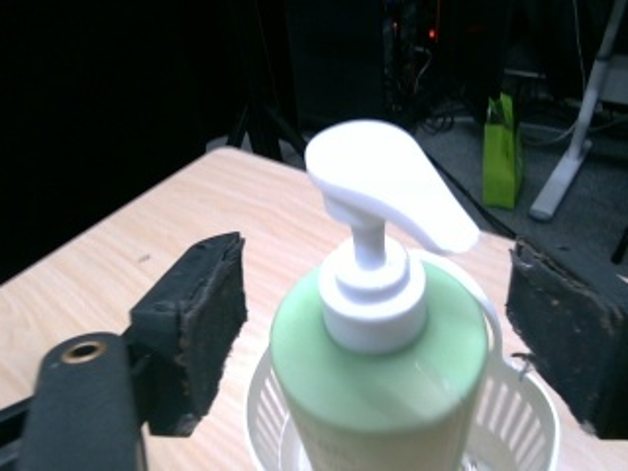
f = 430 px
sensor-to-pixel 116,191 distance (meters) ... 1.42
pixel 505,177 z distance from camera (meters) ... 1.30
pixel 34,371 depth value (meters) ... 0.39
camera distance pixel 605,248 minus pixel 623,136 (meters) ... -0.39
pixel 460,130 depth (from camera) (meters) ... 1.79
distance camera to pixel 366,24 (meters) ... 1.41
